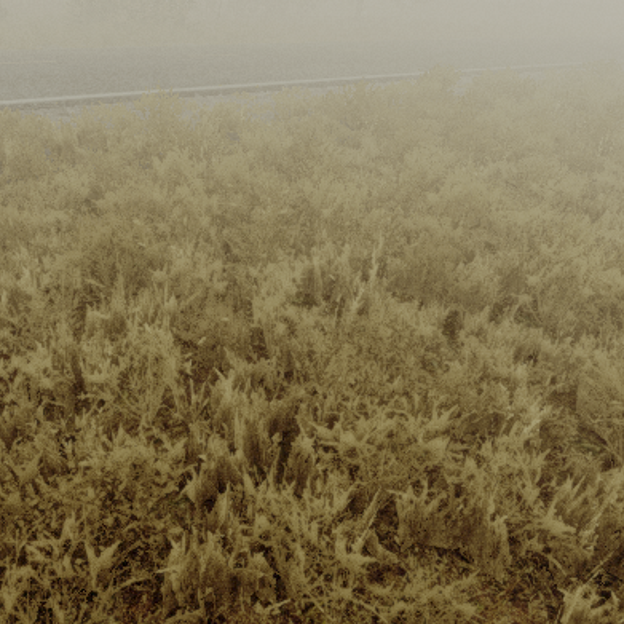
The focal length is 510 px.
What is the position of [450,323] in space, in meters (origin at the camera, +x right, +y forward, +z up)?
(1.07, 4.27, -0.07)

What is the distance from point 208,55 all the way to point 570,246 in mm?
12424

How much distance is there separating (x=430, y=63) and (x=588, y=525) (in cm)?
1517

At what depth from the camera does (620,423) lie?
9.20 ft

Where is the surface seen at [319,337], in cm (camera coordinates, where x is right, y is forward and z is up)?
(3, 291, -13)

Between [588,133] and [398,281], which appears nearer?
[398,281]

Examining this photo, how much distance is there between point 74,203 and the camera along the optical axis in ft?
16.3

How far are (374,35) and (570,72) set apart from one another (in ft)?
39.0

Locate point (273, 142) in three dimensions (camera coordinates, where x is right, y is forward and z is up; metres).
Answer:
(-0.49, 6.19, 2.11)

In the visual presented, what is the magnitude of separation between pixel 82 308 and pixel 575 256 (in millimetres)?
3855

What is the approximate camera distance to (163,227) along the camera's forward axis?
13.8 ft

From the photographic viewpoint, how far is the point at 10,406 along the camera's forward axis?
294 centimetres

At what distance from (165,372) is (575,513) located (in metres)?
2.05

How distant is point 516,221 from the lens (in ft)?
15.7

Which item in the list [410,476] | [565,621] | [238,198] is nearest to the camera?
[565,621]

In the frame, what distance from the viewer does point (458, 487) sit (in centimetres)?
266

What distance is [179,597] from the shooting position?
2075mm

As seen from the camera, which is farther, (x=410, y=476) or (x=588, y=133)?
(x=588, y=133)

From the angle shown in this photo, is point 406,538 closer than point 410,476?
Yes

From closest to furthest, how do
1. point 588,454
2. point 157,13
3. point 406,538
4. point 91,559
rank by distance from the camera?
point 91,559
point 406,538
point 588,454
point 157,13

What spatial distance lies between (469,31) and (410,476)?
28458 millimetres

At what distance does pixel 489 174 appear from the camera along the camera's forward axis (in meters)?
6.75

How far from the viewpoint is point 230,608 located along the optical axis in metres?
2.23
